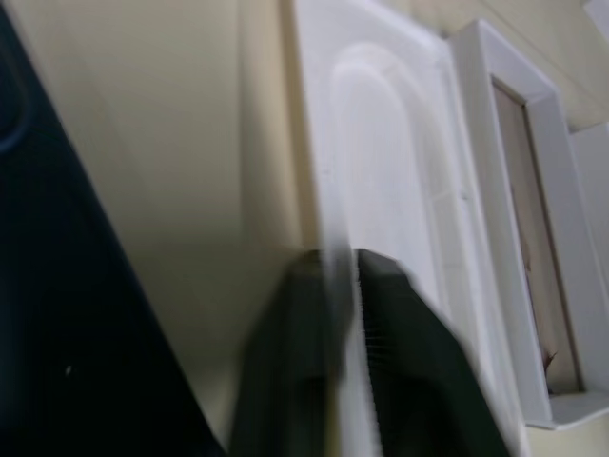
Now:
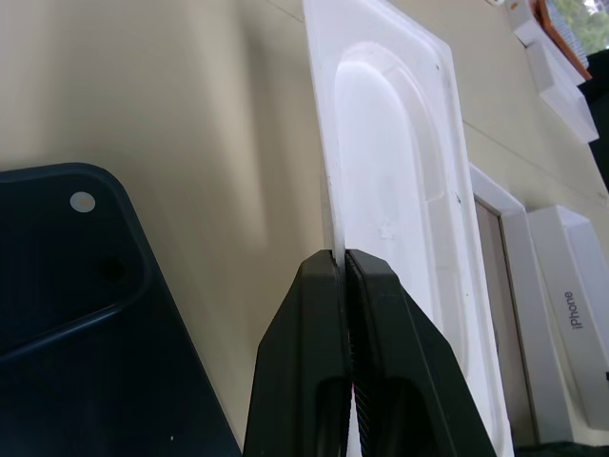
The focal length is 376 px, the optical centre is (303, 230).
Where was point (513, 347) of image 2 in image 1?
[553, 289]
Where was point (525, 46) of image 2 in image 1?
out of view
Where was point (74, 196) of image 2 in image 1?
out of view
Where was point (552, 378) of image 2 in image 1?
[594, 326]
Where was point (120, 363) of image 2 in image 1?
out of view
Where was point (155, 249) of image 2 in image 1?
[69, 108]
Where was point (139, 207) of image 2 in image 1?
[41, 41]
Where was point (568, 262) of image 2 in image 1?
out of view
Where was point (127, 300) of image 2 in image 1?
[8, 171]
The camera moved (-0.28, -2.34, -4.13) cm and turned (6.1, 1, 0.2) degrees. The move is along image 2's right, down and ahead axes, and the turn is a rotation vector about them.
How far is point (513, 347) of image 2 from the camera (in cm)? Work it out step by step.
Match in image 1: (553, 289)
Lens distortion: small
Corrected for the turn = (553, 289) rotated by (-6.1, -1, -0.2) degrees = (549, 329)
Shift in x = 549 - 513 = 36 px
Pixels from centre = 549 - 303 = 246 px
Depth = (focal length * move right - pixels from centre * move ahead) / shift = (376 * (-0.28) - 246 * (-4.13)) / 36 = (-105.28 - (-1015.98)) / 36 = 910.7 / 36 = 25.3 cm
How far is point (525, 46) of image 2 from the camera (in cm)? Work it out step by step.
Match in image 1: out of view, so can't triangulate
Depth by eye ~ 53.4 cm
